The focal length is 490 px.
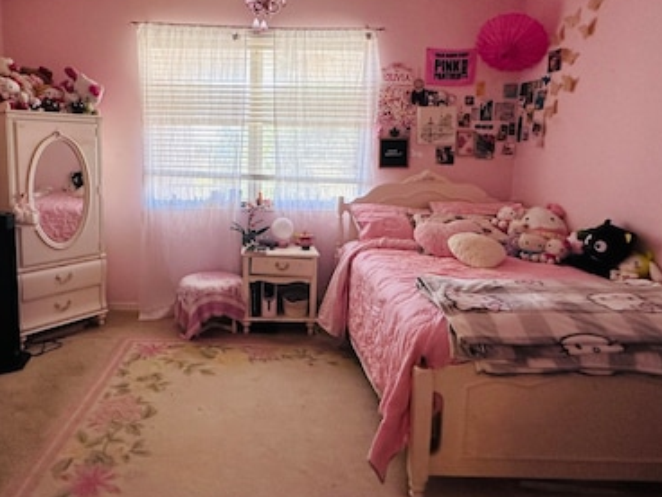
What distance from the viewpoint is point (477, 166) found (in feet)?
12.7

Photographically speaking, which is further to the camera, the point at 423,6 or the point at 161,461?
the point at 423,6

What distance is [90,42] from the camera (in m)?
3.31

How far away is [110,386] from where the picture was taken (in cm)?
263

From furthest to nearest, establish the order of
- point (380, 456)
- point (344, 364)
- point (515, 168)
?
1. point (515, 168)
2. point (344, 364)
3. point (380, 456)

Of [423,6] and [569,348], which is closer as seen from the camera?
[569,348]

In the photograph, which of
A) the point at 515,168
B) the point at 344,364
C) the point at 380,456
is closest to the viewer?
the point at 380,456

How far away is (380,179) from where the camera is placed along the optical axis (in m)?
3.81

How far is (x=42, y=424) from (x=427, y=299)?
1.88 meters

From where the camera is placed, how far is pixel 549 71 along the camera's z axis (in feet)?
11.2

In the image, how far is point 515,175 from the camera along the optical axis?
154 inches

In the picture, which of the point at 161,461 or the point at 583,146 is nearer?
the point at 161,461

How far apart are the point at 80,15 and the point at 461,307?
328 centimetres

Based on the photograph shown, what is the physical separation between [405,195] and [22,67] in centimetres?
289

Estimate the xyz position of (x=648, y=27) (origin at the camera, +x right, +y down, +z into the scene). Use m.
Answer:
(1.56, -1.12, 2.65)

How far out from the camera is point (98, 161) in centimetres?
320

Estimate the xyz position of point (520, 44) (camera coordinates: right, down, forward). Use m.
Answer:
(1.20, -1.34, 3.31)

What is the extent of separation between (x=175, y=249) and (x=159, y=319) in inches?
21.6

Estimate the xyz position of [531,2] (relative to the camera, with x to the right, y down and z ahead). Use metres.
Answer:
(1.39, -1.76, 3.59)

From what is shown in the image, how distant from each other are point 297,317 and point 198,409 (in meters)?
1.17

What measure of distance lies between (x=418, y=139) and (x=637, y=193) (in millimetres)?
1437

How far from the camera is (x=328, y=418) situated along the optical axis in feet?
8.36

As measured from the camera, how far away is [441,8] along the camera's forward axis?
11.8ft
